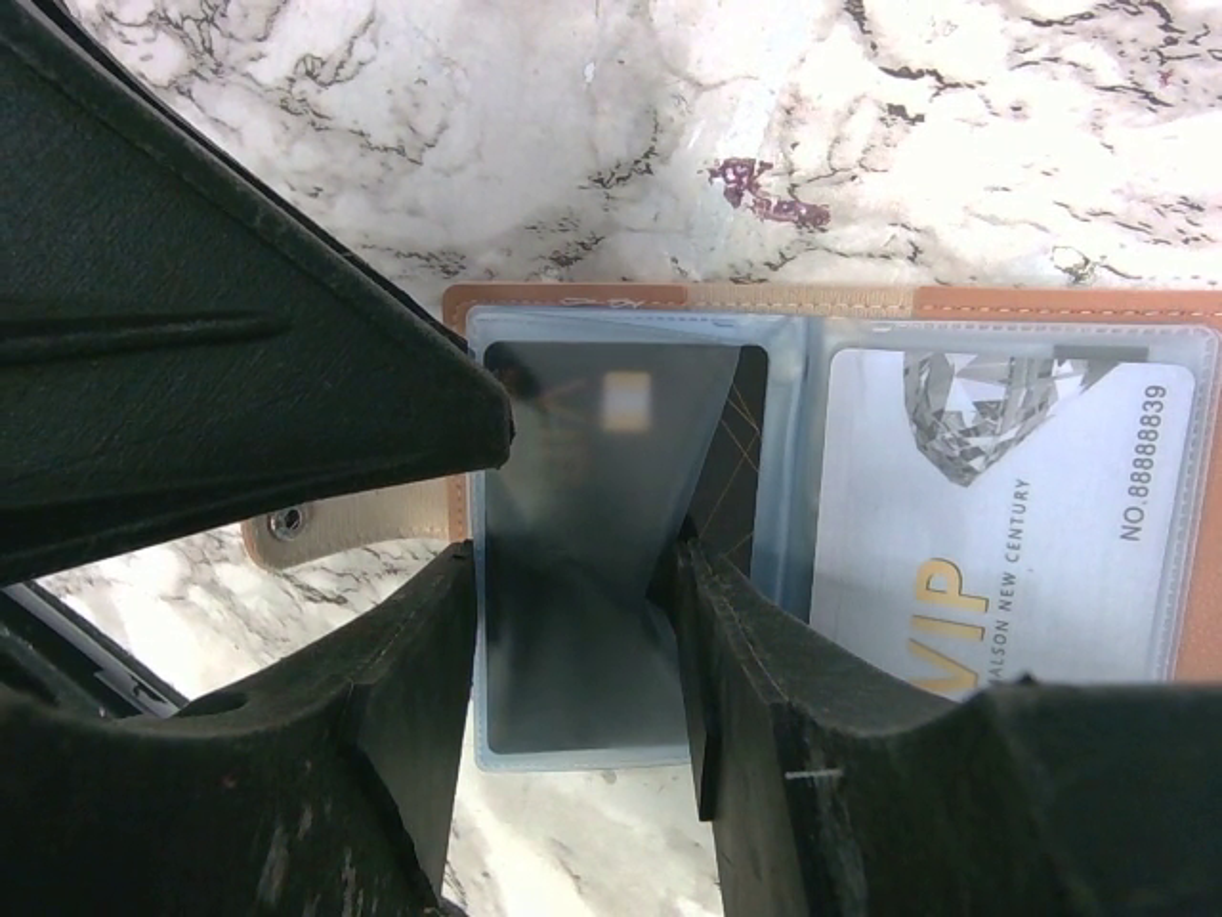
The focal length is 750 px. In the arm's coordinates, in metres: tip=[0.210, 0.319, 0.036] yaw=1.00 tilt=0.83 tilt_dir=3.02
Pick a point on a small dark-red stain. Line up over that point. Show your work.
Small dark-red stain: pixel (739, 172)
Going straight down, the gripper lands at: (587, 562)
Gap right in the picture ≈ 0.024 m
Gap up in the picture ≈ 0.075 m
Picture right, in the arm's axes = (cos(yaw), sin(yaw)) = (cos(1.00), sin(1.00)) = (0.540, 0.841)
Picture up, in the arm's axes = (-sin(yaw), cos(yaw)) = (-0.841, 0.540)
Move = gap right × picture right + gap up × picture up = 0.024 × (0.540, 0.841) + 0.075 × (-0.841, 0.540) = (-0.050, 0.061) m
Goal = tip + move = (0.210, 0.319) + (-0.050, 0.061) = (0.160, 0.380) m
Distance to move = √((-0.050)² + 0.061²) = 0.079 m
Lined up before moving (within 0.02 m)? 0.079 ≥ 0.02, so no
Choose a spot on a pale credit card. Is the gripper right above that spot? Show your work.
Pale credit card: pixel (999, 491)
Going straight down, the gripper lands at: (587, 562)
Gap right in the picture ≈ 0.072 m
Gap up in the picture ≈ 0.017 m
Picture right, in the arm's axes = (cos(yaw), sin(yaw)) = (cos(1.00), sin(1.00)) = (0.540, 0.841)
Picture up, in the arm's axes = (-sin(yaw), cos(yaw)) = (-0.841, 0.540)
Move = gap right × picture right + gap up × picture up = 0.072 × (0.540, 0.841) + 0.017 × (-0.841, 0.540) = (0.025, 0.070) m
Goal = tip + move = (0.210, 0.319) + (0.025, 0.070) = (0.235, 0.389) m
Distance to move = √(0.025² + 0.070²) = 0.074 m
Lined up (within 0.02 m)? 0.074 ≥ 0.02, so no
